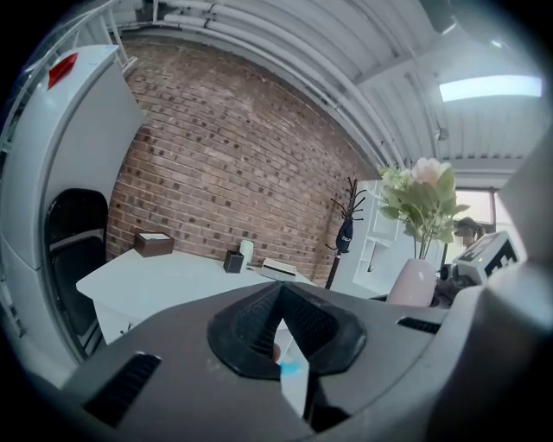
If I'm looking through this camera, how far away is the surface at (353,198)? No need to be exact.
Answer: That's 117 cm.
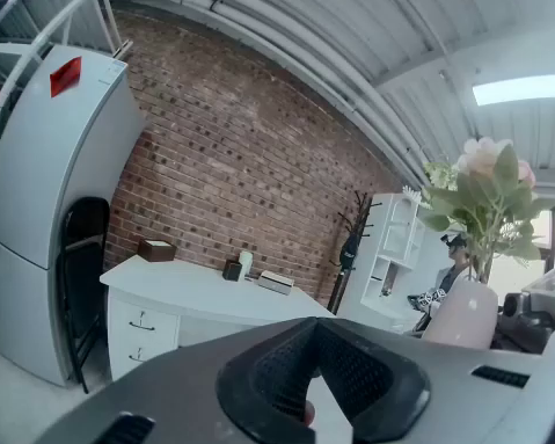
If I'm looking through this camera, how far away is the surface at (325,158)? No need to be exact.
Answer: That's 151 cm.
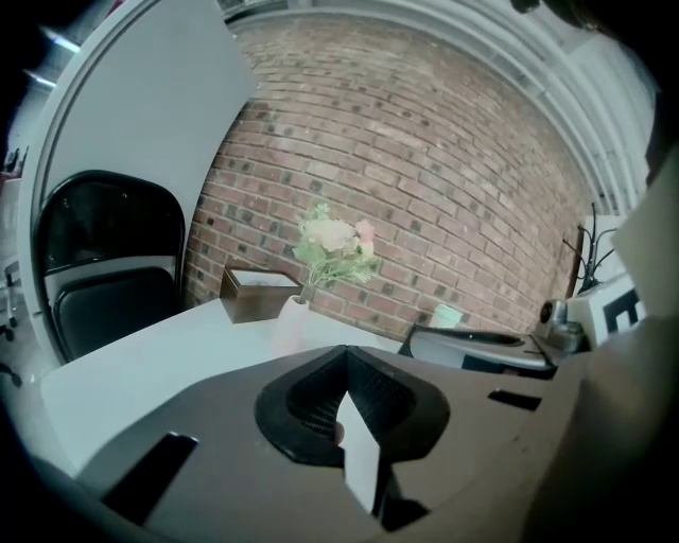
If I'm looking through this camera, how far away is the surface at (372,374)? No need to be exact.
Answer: That's 7 cm.
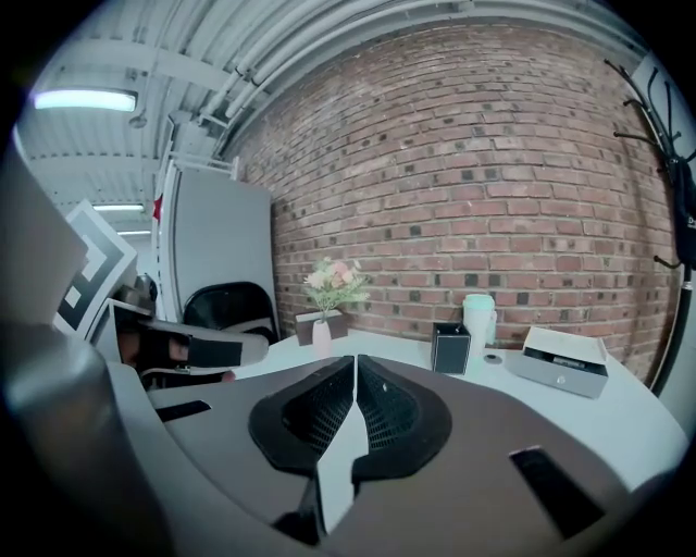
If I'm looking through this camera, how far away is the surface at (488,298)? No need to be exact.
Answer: That's 37 cm.
